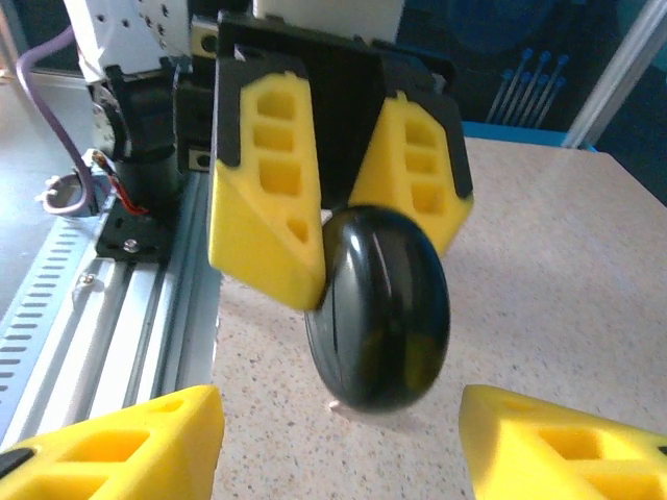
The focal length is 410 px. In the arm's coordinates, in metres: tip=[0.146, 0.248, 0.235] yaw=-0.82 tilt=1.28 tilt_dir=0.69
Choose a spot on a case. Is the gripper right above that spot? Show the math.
Case: at (380, 307)
Going straight down, the gripper lands at: (341, 405)
Error right in the picture ≈ 0.003 m
Error up in the picture ≈ 0.006 m
Picture right, in the arm's axes = (cos(yaw), sin(yaw)) = (cos(-0.82), sin(-0.82)) = (0.682, -0.731)
Picture up, in the arm's axes = (-sin(yaw), cos(yaw)) = (0.731, 0.682)
Move = error right × picture right + error up × picture up = 0.003 × (0.682, -0.731) + 0.006 × (0.731, 0.682) = (0.006, 0.002) m
New position = tip + move = (0.146, 0.248) + (0.006, 0.002) = (0.152, 0.250) m
Distance to move = √(0.006² + 0.002²) = 0.006 m
Lined up (within 0.02 m)? 0.006 < 0.02, so yes
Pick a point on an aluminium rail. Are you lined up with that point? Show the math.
Aluminium rail: at (125, 313)
Going straight down, the gripper lands at: (341, 405)
Error right in the picture ≈ -0.148 m
Error up in the picture ≈ 0.181 m
Picture right, in the arm's axes = (cos(yaw), sin(yaw)) = (cos(-0.82), sin(-0.82)) = (0.682, -0.731)
Picture up, in the arm's axes = (-sin(yaw), cos(yaw)) = (0.731, 0.682)
Move = error right × picture right + error up × picture up = -0.148 × (0.682, -0.731) + 0.181 × (0.731, 0.682) = (0.031, 0.232) m
New position = tip + move = (0.146, 0.248) + (0.031, 0.232) = (0.177, 0.480) m
Distance to move = √(0.031² + 0.232²) = 0.234 m
Lined up (within 0.02 m)? 0.234 ≥ 0.02, so no
